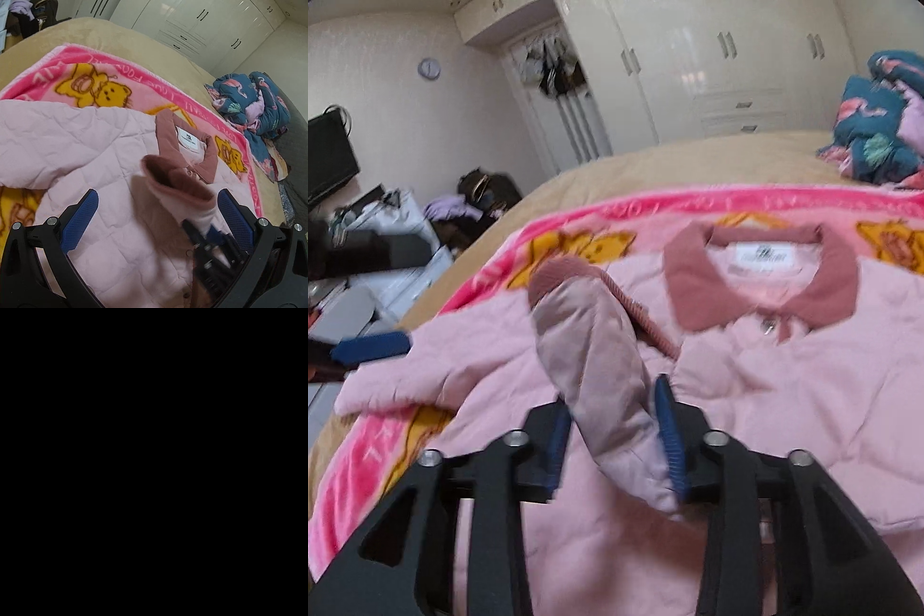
Q1. I want to know how far the pink bear-print blanket at [100, 68] is from the camera. (in cm) Round it.
A1. About 38 centimetres.

Q2. How far is the spot at pixel [129, 249] from where the picture was taken in cm? Round it.
A2. 19 centimetres or so.

Q3. how far behind the spot at pixel [109, 243], depth-wise, is the tan bed at [145, 45] in cm? Round it.
A3. Depth difference is 69 centimetres.

